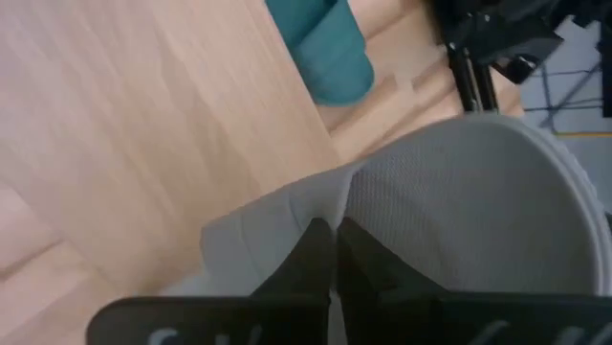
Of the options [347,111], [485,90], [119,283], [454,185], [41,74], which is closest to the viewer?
[454,185]

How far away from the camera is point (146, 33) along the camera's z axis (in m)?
0.315

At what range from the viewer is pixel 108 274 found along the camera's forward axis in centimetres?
33.0

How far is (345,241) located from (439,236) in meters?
0.072

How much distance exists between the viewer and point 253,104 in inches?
15.03

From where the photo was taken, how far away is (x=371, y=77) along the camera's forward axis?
0.433 metres

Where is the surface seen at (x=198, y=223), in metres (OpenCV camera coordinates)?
(-0.125, 0.059, 0.370)

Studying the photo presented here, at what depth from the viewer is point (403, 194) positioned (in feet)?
0.441

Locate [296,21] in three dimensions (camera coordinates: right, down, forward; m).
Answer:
(-0.007, -0.173, 0.349)

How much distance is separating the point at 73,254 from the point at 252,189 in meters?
0.199

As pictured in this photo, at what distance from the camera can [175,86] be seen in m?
0.335

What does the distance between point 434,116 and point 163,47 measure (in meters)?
0.439

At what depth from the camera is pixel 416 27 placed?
49.3 cm

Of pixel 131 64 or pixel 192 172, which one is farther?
pixel 192 172

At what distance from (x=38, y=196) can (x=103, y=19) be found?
0.180 m

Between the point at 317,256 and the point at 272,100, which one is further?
the point at 272,100

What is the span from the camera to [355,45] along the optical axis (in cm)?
37.7

